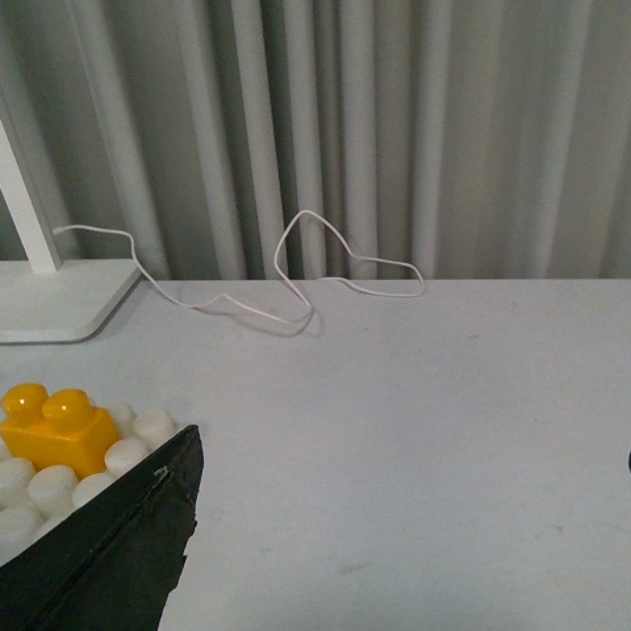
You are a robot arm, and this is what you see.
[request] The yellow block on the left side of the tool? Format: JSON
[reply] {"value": true}
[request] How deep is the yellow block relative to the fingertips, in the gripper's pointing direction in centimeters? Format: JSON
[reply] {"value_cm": 16.1}
